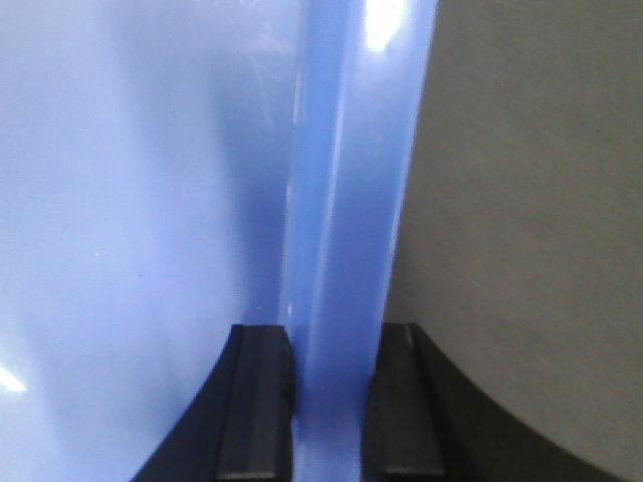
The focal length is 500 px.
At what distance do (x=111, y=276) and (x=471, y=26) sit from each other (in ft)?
1.21

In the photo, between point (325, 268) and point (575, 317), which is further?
point (575, 317)

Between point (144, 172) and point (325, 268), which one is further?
point (144, 172)

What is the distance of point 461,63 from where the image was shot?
0.41 meters

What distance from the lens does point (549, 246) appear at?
1.209 ft

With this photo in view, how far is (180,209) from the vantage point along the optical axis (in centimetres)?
14.9

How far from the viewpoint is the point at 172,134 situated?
14.3 centimetres

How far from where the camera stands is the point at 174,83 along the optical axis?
0.14 meters

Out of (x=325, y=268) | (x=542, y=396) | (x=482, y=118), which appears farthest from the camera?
(x=482, y=118)

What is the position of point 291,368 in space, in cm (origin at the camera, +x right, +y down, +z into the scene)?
(-0.6, 2.8, 9.7)

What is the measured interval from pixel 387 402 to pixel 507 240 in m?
0.31

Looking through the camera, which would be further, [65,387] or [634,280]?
[634,280]

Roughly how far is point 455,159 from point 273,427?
0.34 m

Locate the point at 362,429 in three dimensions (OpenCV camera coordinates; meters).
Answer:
(0.008, 0.040, 0.096)

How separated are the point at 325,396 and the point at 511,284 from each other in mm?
298

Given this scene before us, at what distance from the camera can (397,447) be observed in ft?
0.25

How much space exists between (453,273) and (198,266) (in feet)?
0.72

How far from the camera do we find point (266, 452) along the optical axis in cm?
7.1

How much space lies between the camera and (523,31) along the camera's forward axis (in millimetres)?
410

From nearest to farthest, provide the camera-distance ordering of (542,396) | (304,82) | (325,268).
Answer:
(325,268) → (304,82) → (542,396)

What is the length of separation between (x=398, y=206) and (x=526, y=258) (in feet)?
1.01

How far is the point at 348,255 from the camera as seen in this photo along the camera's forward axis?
0.312ft

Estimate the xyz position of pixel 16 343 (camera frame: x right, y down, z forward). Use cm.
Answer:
(-9.2, 3.7, 15.2)
